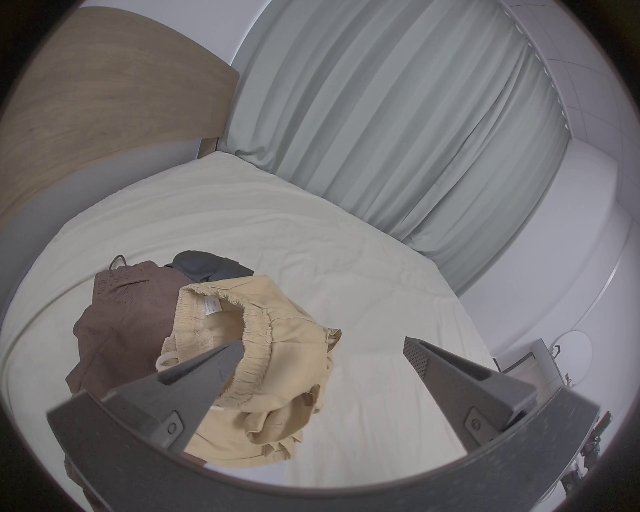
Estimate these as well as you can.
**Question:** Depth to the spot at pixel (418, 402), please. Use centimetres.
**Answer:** 30cm.

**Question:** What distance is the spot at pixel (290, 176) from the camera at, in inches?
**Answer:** 41in.

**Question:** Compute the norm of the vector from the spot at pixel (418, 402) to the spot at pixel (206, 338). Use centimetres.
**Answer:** 48cm.

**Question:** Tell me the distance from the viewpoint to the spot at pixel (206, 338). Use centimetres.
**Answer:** 16cm.

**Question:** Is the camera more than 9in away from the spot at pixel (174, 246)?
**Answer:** Yes.

